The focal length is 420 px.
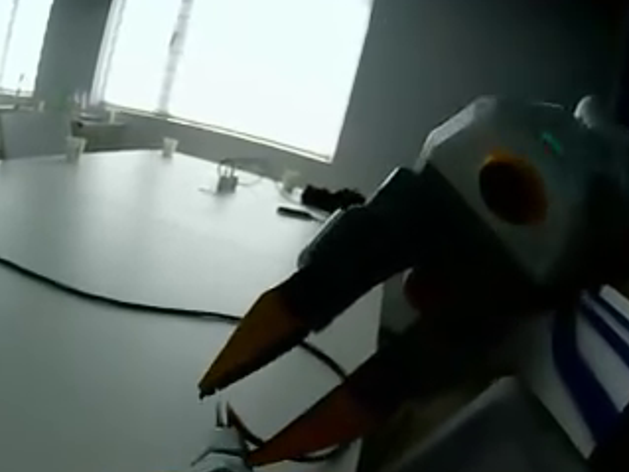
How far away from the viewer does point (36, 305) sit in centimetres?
42.5

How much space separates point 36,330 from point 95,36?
3.113 m

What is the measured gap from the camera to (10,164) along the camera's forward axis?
1.042 meters

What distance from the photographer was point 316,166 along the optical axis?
249.9cm

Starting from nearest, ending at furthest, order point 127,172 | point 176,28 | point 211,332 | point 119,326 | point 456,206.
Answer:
point 456,206 < point 119,326 < point 211,332 < point 127,172 < point 176,28

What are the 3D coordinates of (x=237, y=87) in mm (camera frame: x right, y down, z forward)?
(-462, -980, 2595)

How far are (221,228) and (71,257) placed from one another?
1.463ft

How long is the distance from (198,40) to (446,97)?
64.93 inches

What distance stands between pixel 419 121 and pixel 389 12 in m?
0.685

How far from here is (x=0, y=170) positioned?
957mm

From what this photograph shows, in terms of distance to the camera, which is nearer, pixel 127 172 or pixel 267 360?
pixel 267 360

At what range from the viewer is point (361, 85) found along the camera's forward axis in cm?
236.0

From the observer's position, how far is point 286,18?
244.7 centimetres

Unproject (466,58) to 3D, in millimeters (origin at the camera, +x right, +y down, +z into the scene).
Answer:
(927, -1040, 2187)

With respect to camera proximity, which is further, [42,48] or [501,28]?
[42,48]

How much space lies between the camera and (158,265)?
658 millimetres

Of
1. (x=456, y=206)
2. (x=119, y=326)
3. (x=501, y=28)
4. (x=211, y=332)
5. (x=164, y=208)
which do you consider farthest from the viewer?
(x=501, y=28)

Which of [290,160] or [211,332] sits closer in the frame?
[211,332]

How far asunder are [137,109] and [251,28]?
1007 millimetres

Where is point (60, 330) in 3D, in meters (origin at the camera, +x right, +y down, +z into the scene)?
(-0.283, 0.102, 0.397)

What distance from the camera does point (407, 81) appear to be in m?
2.296

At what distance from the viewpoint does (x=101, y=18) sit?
2.613 m

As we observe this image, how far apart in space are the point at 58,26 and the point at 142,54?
0.930 m
